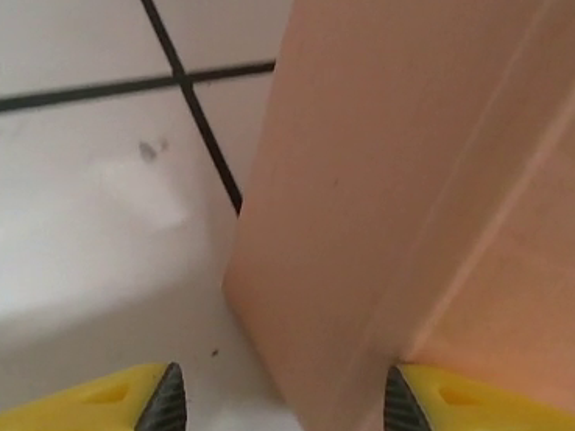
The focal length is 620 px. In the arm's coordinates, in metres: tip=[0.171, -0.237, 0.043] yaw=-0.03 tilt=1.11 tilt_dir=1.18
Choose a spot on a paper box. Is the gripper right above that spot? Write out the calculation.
Paper box: pixel (513, 187)
Going straight down, the gripper lands at: (171, 422)
Offset right in the image ≈ -0.003 m
Offset up in the image ≈ 0.014 m
Image right, in the arm's axes = (cos(yaw), sin(yaw)) = (cos(-0.03), sin(-0.03)) = (1.000, -0.030)
Image up, in the arm's axes = (-sin(yaw), cos(yaw)) = (0.030, 1.000)
Move = offset right × image right + offset up × image up = -0.003 × (1.000, -0.030) + 0.014 × (0.030, 1.000) = (-0.003, 0.014) m
Goal = tip + move = (0.171, -0.237) + (-0.003, 0.014) = (0.168, -0.223) m
Length of the move = √((-0.003)² + 0.014²) = 0.014 m
Lined up (within 0.02 m)? 0.014 < 0.02, so yes
